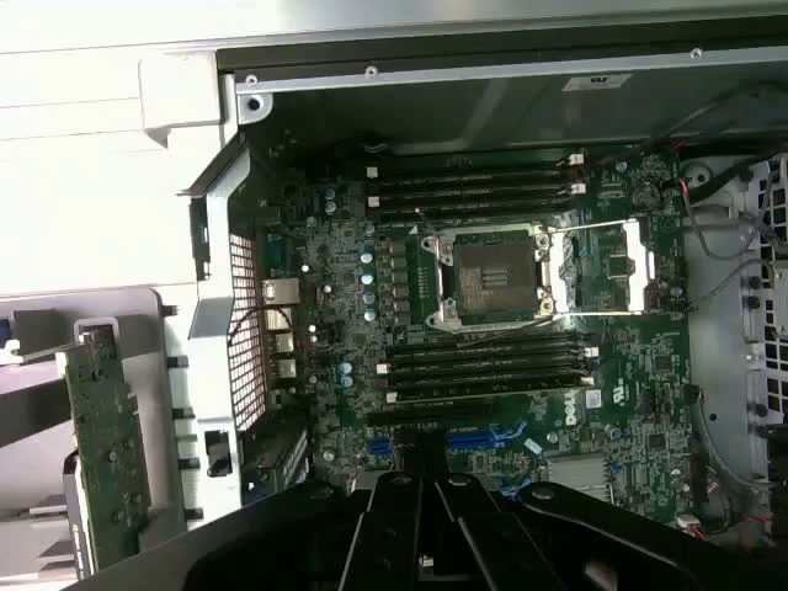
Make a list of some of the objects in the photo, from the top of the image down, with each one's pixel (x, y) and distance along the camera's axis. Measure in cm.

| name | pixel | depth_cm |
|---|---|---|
| green computer motherboard | [527, 308] | 35.1 |
| green circuit board card | [104, 410] | 31.0 |

